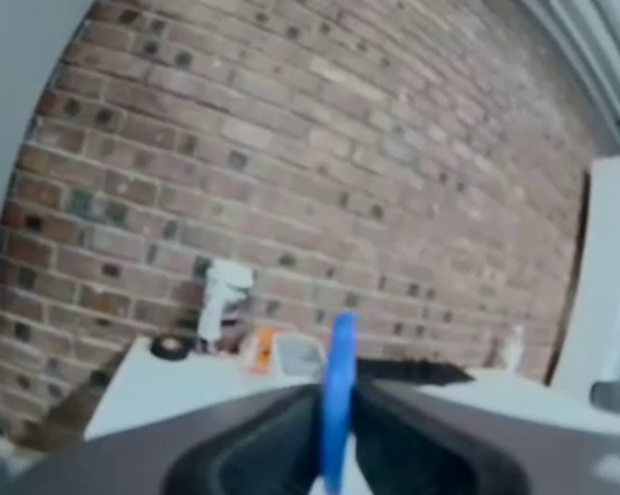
How much distance separates the camera from the point at (68, 221)?
Answer: approx. 47.0 cm
How much distance separates the camera from the point at (343, 371)?
Answer: approx. 10.4 cm
Estimate the distance between the camera and the point at (80, 287).
Answer: approx. 48.6 cm
What distance is the point at (381, 40) from the camera at?
Answer: approx. 66.8 cm
Give me the depth of the point at (402, 159).
Answer: approx. 71.8 cm
What's the distance to the point at (81, 255) from the camera position?
Answer: approx. 48.4 cm
What's the range from the camera to the point at (115, 175)?
Answer: approx. 49.6 cm
